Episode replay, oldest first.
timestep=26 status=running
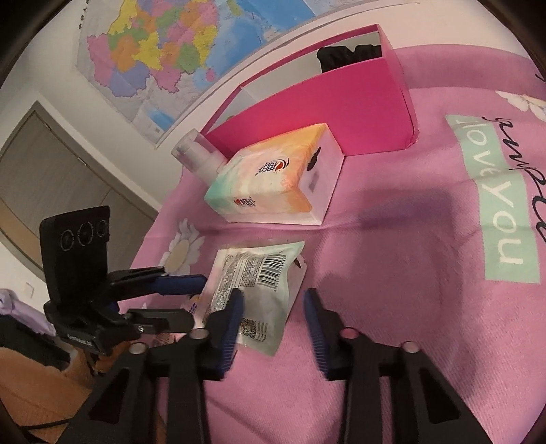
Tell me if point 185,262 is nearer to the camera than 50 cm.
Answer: yep
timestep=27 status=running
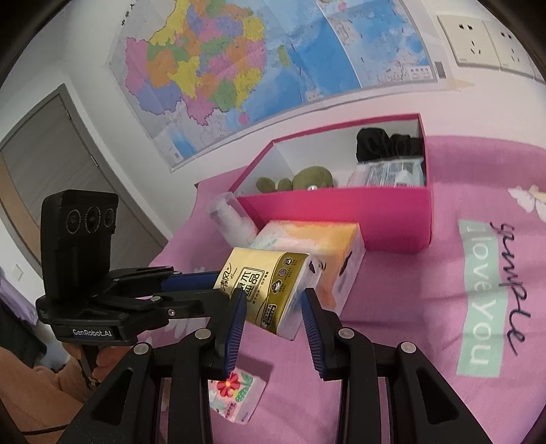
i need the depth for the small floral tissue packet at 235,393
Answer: 15.2 cm
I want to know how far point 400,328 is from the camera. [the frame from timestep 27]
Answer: 15.2 cm
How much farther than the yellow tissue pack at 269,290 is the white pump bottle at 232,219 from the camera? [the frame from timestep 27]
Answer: 13.9 cm
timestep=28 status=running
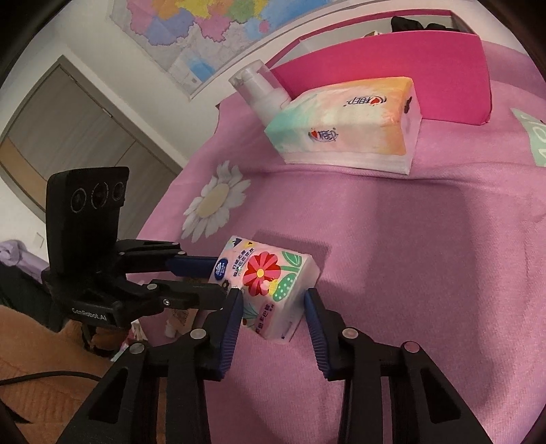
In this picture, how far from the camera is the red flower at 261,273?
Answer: 12.3 cm
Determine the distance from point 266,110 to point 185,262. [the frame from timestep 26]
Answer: 23.0 cm
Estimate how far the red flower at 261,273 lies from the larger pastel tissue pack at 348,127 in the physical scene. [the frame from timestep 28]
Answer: 11.3 cm
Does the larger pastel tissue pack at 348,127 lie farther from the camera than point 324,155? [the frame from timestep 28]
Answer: nope
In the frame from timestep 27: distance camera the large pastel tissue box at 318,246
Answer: 20.2 cm
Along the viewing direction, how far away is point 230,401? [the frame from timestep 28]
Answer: 11.4 cm
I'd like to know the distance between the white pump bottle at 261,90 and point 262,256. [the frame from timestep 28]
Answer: 17.5 cm
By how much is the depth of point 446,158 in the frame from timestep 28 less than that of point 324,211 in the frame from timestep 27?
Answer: 10.7 cm
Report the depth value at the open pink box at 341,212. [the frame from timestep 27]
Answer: 20.7 cm
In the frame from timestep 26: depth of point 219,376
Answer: 6.3 cm
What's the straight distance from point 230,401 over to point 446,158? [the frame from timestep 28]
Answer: 24.1 cm
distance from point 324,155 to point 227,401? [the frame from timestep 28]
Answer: 20.8 cm
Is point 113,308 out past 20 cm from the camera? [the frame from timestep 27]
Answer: nope
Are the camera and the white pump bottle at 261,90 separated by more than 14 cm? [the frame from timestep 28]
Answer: yep
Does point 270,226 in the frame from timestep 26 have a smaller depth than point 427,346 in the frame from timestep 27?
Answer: nope
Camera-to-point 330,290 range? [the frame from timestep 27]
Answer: 16.9 cm
